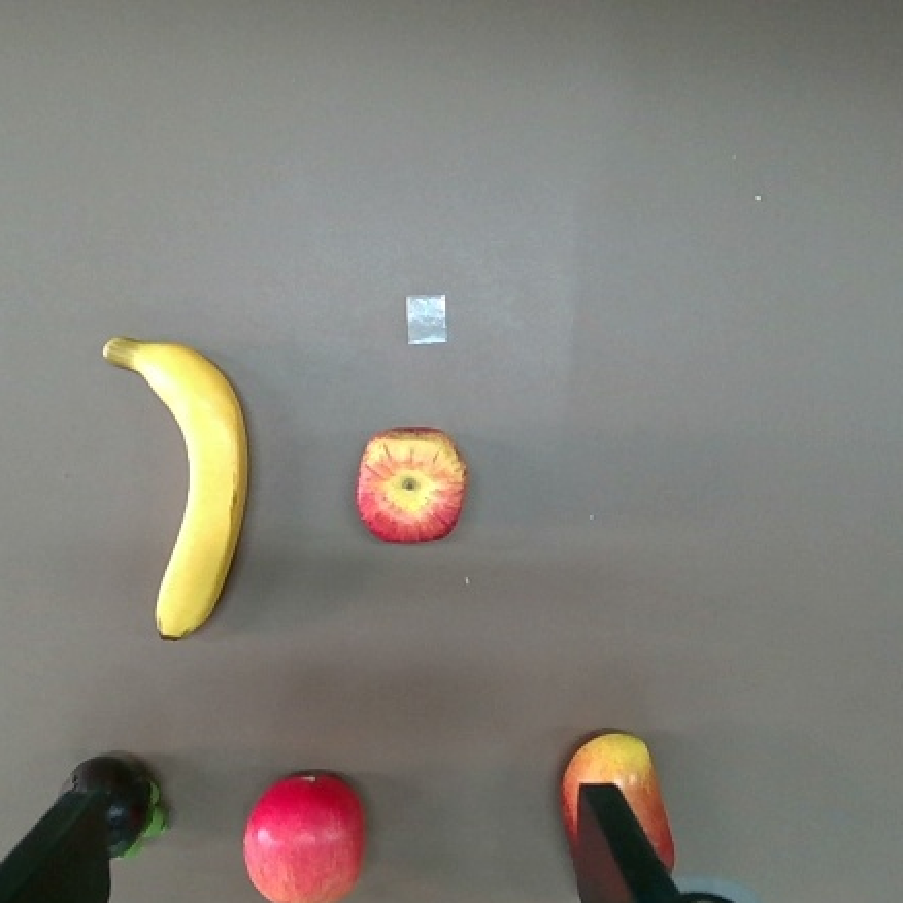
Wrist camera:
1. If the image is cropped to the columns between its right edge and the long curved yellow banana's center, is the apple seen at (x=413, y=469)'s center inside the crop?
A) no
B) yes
B
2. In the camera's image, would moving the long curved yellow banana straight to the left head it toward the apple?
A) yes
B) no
B
